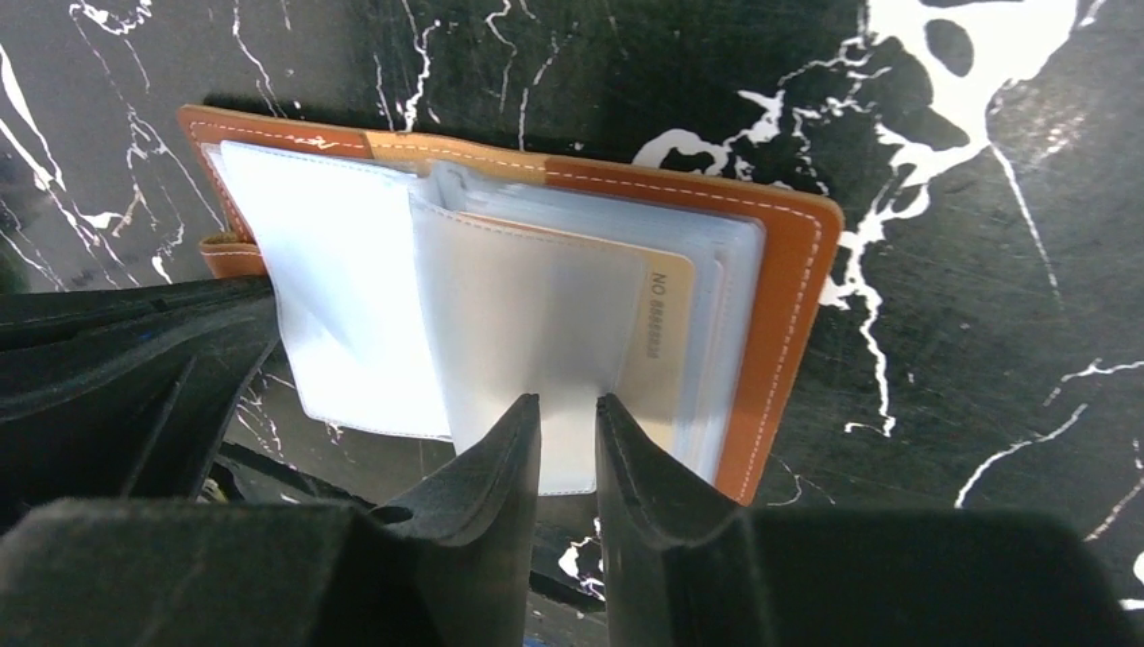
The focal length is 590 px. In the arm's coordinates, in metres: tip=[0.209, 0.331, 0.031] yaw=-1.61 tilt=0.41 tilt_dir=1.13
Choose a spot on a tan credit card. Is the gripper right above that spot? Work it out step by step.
Tan credit card: pixel (649, 387)
Going straight down, the gripper lands at: (568, 398)
Error right in the image ≈ 0.020 m
Error up in the image ≈ 0.012 m
Image right, in the arm's axes = (cos(yaw), sin(yaw)) = (cos(-1.61), sin(-1.61)) = (-0.039, -0.999)
Image up, in the arm's axes = (-sin(yaw), cos(yaw)) = (0.999, -0.039)
Move = error right · image right + error up · image up = 0.020 · (-0.039, -0.999) + 0.012 · (0.999, -0.039) = (0.011, -0.020) m
Goal = tip + move = (0.209, 0.331) + (0.011, -0.020) = (0.220, 0.311) m
Distance to move = √(0.011² + (-0.020)²) = 0.023 m
Lined up (within 0.02 m)? 0.023 ≥ 0.02, so no
